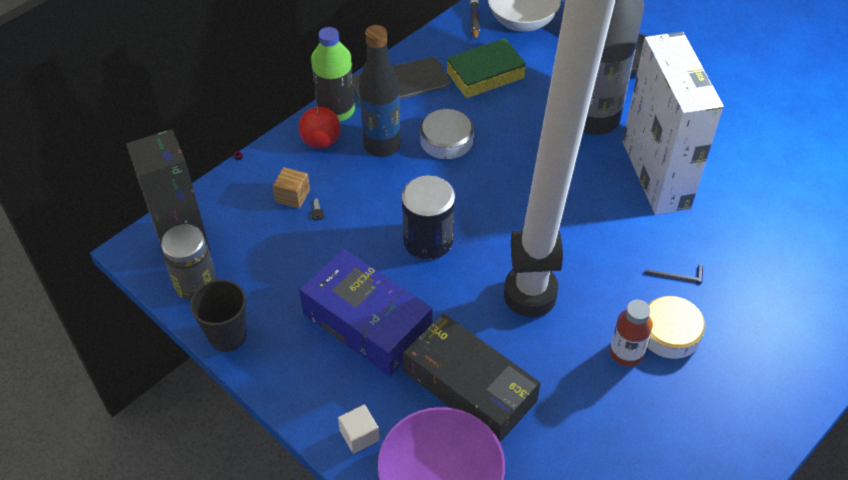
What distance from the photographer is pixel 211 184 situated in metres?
1.593

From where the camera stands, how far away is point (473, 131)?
1.621 meters

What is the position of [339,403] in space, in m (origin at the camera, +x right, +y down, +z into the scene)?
(-0.112, 0.216, 1.356)

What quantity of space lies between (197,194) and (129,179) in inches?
15.93

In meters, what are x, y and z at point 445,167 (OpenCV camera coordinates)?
(0.034, -0.114, 1.613)

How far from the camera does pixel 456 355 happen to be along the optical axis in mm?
1341

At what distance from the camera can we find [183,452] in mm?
2275

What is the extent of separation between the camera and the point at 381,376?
138.1 centimetres

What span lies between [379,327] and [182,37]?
2.498ft

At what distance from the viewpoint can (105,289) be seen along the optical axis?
205.7cm

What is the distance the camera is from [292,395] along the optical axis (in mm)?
1364

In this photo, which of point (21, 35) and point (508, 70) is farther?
point (508, 70)

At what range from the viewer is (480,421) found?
1.294m

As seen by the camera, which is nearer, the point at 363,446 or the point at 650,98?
the point at 363,446

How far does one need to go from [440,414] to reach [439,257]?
27.2 cm

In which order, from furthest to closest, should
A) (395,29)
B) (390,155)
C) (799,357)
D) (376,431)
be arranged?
(395,29), (390,155), (799,357), (376,431)

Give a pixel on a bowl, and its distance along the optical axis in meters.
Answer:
[524, 13], 1.834 meters

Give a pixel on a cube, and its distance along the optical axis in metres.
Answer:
[291, 187], 1.536 metres

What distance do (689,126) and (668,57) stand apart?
0.111 metres
